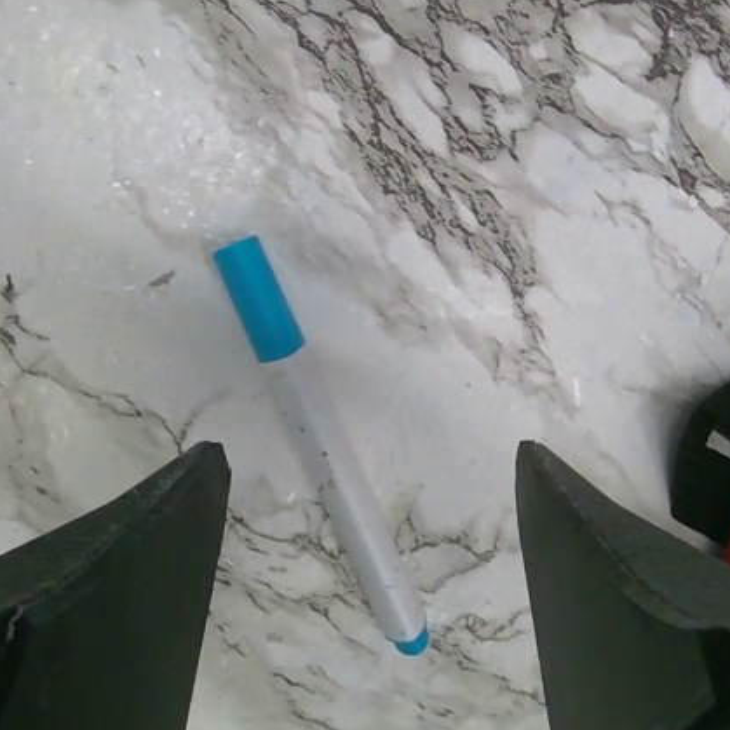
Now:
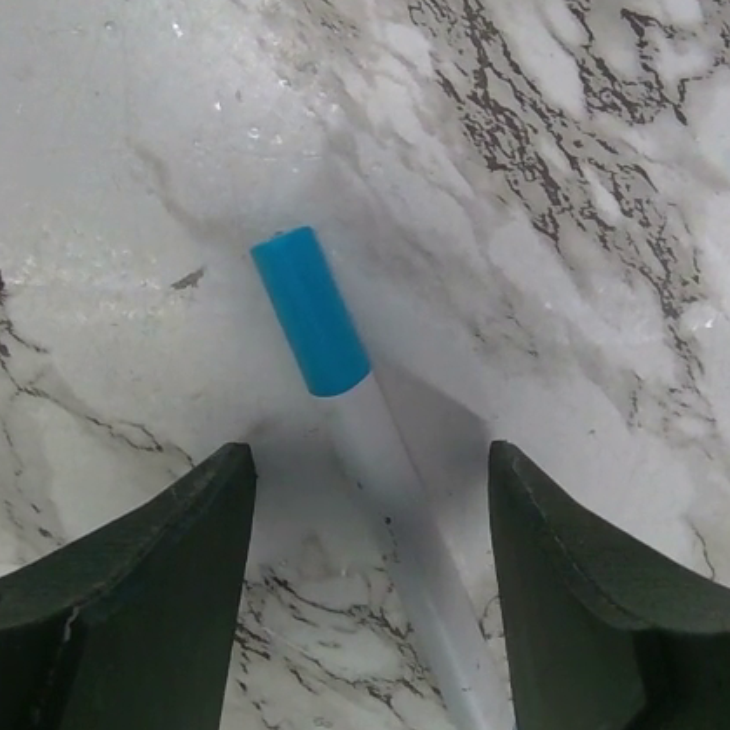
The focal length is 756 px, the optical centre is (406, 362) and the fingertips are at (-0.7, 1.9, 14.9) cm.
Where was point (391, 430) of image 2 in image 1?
[322, 387]
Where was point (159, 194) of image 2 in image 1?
[139, 214]
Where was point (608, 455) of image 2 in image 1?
[482, 402]
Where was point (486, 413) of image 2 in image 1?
[392, 373]
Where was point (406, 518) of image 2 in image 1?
[339, 455]
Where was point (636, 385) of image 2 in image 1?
[497, 348]
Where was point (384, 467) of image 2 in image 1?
[319, 414]
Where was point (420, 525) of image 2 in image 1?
[349, 461]
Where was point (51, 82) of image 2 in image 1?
[55, 131]
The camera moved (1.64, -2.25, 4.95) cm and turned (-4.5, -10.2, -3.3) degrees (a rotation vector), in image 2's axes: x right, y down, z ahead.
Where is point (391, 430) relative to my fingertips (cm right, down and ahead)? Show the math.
Same point in image 1: (322, 387)
Lens distortion: small
Without the rotation = (322, 387) rotated by (4.5, 10.2, 3.3) degrees = (457, 327)
Disparity in y = 327 - 430 = -103 px
Pixels from centre = 327 - 362 = -35 px
Depth = (focal length * move down - pixels from centre * move ahead) / disparity = (756 * (-2.25) - (-35) * 4.95) / (-103) = (-1701 - (-173.25)) / (-103) = -1527.75 / (-103) = 14.8 cm
Right of the camera = (x - centre x) * depth / focal length = (391 - 406) * 14.8 / 756 = -0.3 cm
Down from the camera = (y - centre y) * depth / focal length = (430 - 362) * 14.8 / 756 = 1.3 cm
From the fingertips = (right, down, depth) - fingertips = (-0.3, 1.3, 14.8) - (-0.7, 1.9, 14.9) = (0.4, -0.6, -0.1) cm
Would the fingertips close on that exact spot? yes
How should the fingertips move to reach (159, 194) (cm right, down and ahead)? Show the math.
Same point in image 1: (139, 214)
Lens distortion: small
Without the rotation = (139, 214) rotated by (4.5, 10.2, 3.3) degrees = (290, 148)
Disparity in x = 290 - 159 = 131 px
Pixels from centre = 290 - 406 = -116 px
Depth = (focal length * move right - pixels from centre * move ahead) / disparity = (756 * 1.64 - (-116) * 4.95) / 131 = (1239.84 - (-574.2)) / 131 = 1814.04 / 131 = 13.8 cm
Right of the camera = (x - centre x) * depth / focal length = (159 - 406) * 13.8 / 756 = -4.5 cm
Down from the camera = (y - centre y) * depth / focal length = (194 - 362) * 13.8 / 756 = -3.1 cm
From the fingertips = (right, down, depth) - fingertips = (-4.5, -3.1, 13.8) - (-0.7, 1.9, 14.9) = (-3.8, -5.0, -1.1) cm
Would the fingertips close on that exact spot? no
